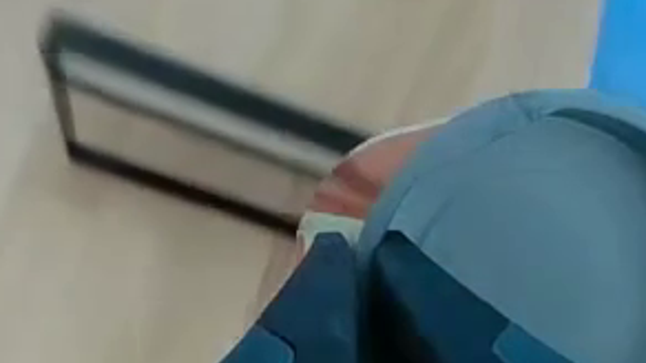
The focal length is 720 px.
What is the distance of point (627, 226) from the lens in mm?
122

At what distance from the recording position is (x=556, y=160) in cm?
11.9

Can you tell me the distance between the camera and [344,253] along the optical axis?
0.10 meters

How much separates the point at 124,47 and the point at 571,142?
0.14m

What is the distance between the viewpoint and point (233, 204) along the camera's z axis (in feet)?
1.30

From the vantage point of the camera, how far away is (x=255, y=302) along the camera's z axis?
0.39 metres

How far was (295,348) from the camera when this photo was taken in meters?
0.07

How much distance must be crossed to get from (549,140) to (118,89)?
15.5 centimetres

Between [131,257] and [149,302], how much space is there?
0.082ft

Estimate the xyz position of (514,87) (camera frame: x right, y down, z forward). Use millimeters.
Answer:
(76, -38, 287)

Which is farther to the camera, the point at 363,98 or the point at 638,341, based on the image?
the point at 363,98

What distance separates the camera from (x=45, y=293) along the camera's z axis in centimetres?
36.2

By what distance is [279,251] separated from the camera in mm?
402

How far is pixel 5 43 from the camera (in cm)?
37.5

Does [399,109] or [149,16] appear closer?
[149,16]

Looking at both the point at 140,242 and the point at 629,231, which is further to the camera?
the point at 140,242

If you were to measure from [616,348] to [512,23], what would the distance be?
195mm

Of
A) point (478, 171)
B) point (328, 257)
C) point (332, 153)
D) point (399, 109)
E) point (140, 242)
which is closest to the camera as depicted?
point (328, 257)

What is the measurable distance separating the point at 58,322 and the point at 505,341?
333mm

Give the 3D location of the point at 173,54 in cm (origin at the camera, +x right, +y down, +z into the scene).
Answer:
(-5.3, -4.5, 25.0)

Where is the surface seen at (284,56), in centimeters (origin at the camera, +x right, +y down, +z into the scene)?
(-1.5, -4.6, 26.2)

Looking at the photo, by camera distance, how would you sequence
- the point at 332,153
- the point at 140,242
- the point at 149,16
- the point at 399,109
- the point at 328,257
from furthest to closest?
the point at 140,242 > the point at 399,109 > the point at 149,16 > the point at 332,153 > the point at 328,257

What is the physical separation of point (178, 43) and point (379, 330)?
18.5 centimetres
